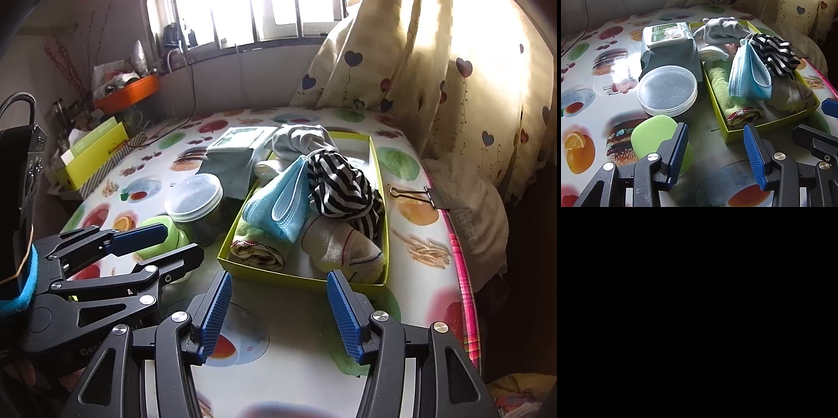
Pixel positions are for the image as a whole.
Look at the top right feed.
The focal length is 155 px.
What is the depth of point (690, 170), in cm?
15.9
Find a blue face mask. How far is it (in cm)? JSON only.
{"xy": [748, 75], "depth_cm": 18.2}
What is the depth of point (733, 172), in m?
0.160
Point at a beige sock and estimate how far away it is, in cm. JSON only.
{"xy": [791, 95], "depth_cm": 18.9}
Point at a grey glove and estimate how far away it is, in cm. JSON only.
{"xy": [723, 30], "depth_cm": 23.4}
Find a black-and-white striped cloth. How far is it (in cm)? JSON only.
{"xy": [778, 55], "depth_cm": 18.8}
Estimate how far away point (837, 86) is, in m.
0.747
